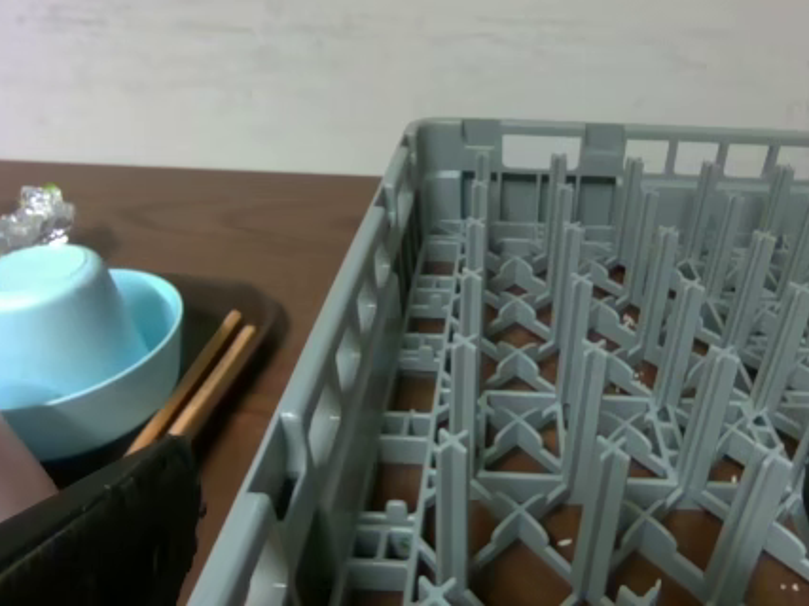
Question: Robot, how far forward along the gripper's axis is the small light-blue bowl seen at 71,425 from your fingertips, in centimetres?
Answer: 15

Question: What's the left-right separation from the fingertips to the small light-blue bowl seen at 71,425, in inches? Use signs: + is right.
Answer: -8

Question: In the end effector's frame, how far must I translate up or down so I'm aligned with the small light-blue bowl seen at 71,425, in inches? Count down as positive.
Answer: 4

